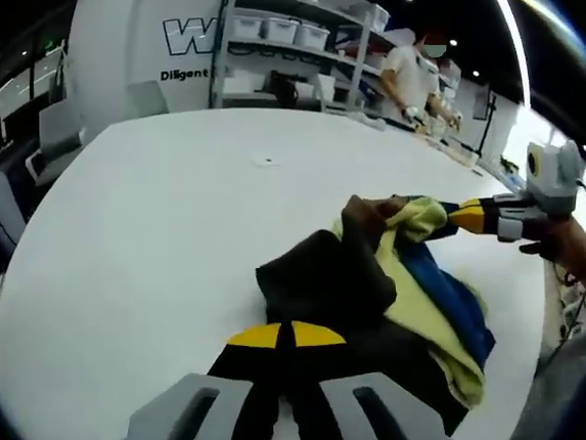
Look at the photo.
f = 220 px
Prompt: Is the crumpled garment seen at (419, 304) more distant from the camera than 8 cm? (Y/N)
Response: Y

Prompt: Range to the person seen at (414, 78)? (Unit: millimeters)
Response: Its depth is about 1093 mm.

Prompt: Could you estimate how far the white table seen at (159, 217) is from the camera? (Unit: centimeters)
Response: Its depth is about 23.1 cm.

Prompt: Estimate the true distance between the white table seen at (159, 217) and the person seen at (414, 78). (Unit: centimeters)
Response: Close to 165.9 cm.

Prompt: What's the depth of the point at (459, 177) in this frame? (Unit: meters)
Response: Maybe 0.675 m.

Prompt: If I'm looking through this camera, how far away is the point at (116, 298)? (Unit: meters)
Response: About 0.137 m.

